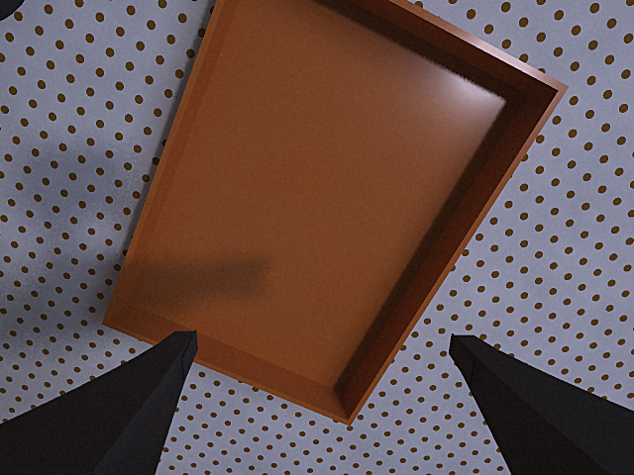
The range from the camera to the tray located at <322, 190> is 258 mm.
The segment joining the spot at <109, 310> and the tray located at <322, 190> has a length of 166 mm.
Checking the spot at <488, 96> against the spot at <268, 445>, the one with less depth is the spot at <488, 96>.
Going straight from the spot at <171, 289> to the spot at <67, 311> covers 87 mm.
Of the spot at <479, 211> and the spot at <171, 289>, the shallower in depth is the spot at <479, 211>.
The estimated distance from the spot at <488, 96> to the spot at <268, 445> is 316 mm.
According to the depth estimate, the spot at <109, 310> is 246 mm from the camera.
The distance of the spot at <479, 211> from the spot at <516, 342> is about 127 mm.
